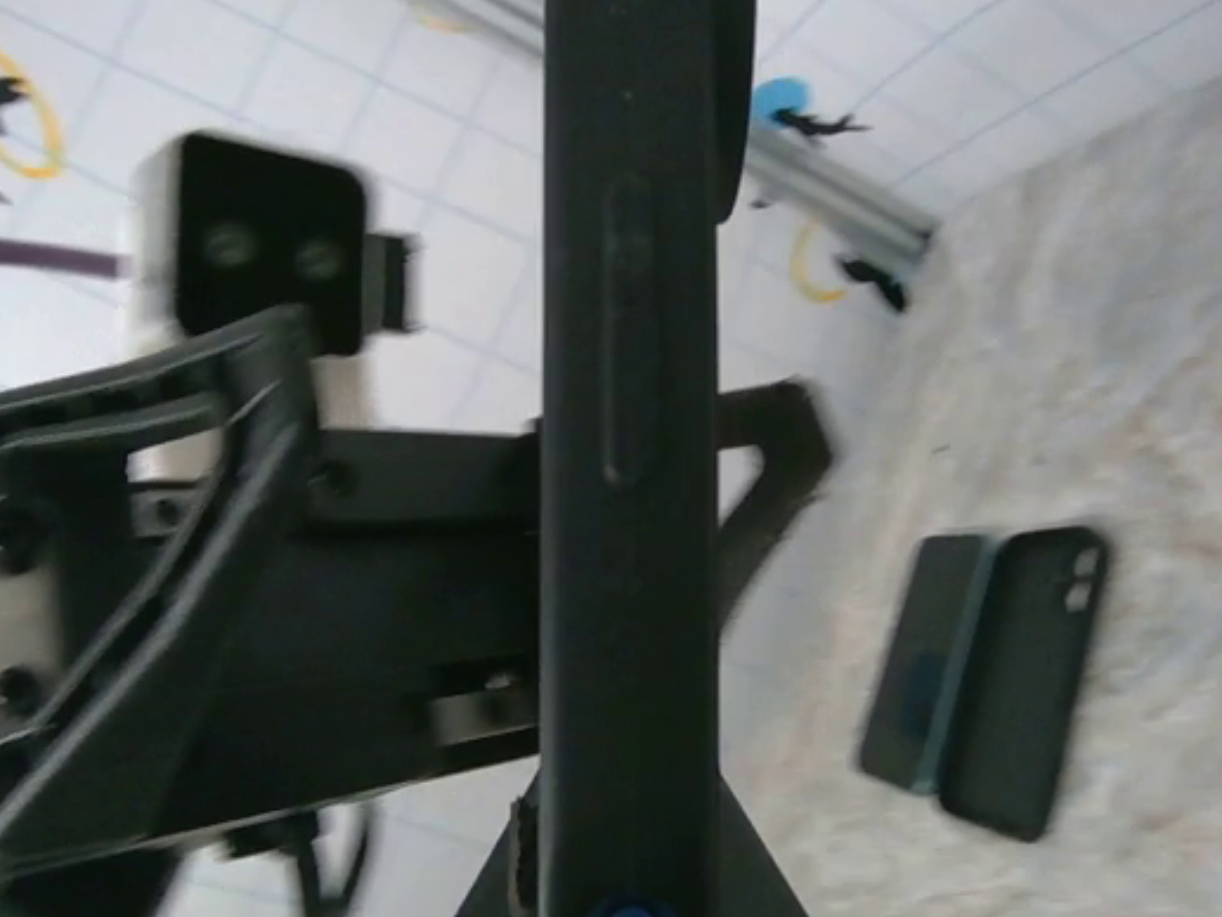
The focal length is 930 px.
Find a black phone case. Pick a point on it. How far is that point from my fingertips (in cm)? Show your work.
Where the fingertips would meet: pixel (629, 809), depth: about 9.5 cm
Black phone case: pixel (1029, 658), depth: about 44.9 cm
Forward = object depth - fingertip depth = 44.9 - 9.5 = 35.4 cm
Right of the fingertips: about 20.3 cm
Down from the fingertips: about 5.6 cm
Distance = sqrt(forward^2 + right^2 + down^2) = sqrt(35.4^2 + 20.3^2 + 5.6^2) = 41.2 cm
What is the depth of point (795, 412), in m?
0.152
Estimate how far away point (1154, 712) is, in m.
0.377
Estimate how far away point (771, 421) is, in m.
0.153
